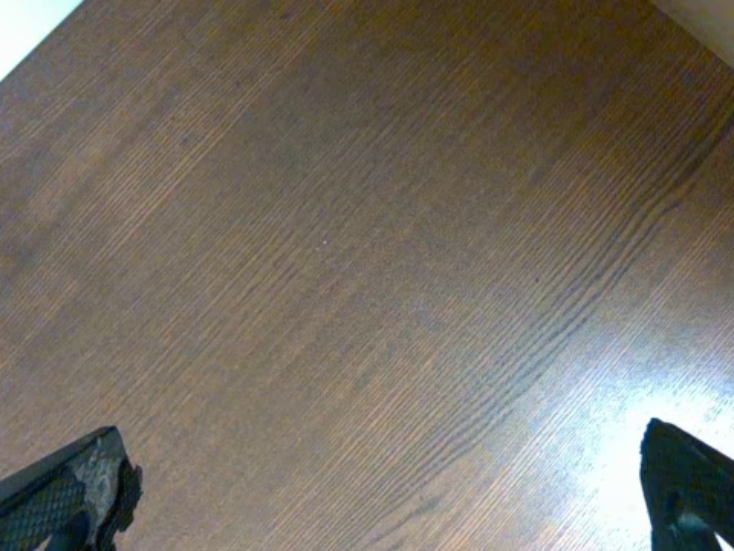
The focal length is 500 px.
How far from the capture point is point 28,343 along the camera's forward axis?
330 mm

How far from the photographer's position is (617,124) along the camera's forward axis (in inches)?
14.03

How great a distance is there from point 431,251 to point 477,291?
0.041 m

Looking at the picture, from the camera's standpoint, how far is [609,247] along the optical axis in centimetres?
34.6

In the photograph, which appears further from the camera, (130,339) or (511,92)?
(511,92)

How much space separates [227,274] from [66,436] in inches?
5.87

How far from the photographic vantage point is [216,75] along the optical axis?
1.164 ft

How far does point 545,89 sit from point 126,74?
30.3 centimetres

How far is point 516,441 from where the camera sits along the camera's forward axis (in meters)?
0.329

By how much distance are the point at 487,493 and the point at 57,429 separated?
28.6 centimetres

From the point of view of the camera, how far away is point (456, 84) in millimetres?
358

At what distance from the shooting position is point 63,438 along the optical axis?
0.324 metres

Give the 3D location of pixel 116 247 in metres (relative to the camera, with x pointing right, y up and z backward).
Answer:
(-0.172, 0.019, -0.339)

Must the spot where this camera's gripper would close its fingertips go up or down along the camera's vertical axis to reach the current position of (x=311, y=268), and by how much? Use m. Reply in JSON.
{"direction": "up", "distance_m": 0.039}

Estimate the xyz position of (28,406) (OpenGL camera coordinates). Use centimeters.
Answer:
(-22.5, -8.7, -32.6)

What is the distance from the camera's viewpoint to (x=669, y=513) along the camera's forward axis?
0.080m

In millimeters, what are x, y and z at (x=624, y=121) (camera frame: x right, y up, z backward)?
(186, 111, -357)

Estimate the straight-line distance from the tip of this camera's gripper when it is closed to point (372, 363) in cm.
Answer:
24.0

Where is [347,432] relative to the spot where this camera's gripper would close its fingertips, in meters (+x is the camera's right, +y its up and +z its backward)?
(-0.012, -0.069, -0.233)

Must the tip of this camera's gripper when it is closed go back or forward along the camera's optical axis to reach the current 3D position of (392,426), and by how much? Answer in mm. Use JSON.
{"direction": "forward", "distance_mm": 234}

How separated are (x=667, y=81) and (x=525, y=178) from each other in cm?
13.1

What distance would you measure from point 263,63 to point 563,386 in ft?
1.013

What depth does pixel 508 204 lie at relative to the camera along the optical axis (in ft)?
1.142

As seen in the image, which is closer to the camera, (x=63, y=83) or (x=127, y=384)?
(x=127, y=384)
